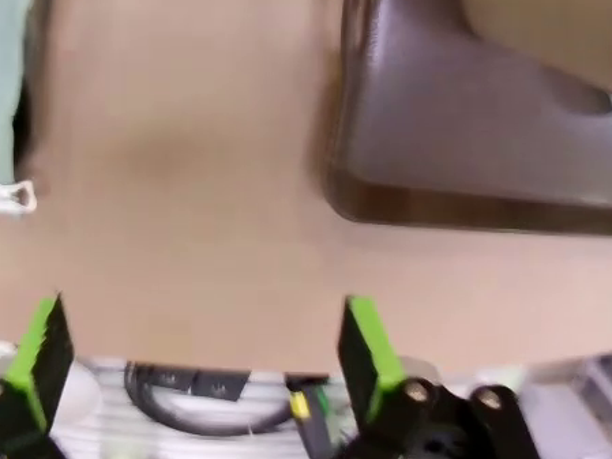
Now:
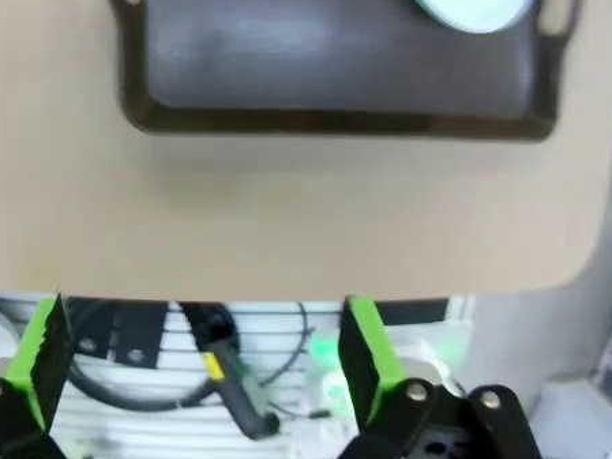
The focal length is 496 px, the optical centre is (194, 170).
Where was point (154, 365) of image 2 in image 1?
[235, 398]
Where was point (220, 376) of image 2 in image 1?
[306, 413]
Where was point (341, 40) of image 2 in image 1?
[543, 128]
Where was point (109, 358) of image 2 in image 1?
[189, 391]
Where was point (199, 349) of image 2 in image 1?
[289, 388]
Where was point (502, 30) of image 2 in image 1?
out of view
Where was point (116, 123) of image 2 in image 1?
[302, 194]
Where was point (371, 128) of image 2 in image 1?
[549, 222]
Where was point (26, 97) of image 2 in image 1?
[191, 151]
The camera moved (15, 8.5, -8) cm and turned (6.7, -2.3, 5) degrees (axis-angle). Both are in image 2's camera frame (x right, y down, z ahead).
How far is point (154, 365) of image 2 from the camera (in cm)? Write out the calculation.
Match in image 1: (235, 398)
Lens distortion: too large to triangulate
Depth by eye ~ 60.3 cm
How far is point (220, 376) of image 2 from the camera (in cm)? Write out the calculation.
Match in image 1: (306, 413)
Lens distortion: too large to triangulate
Depth by eye ~ 57.2 cm
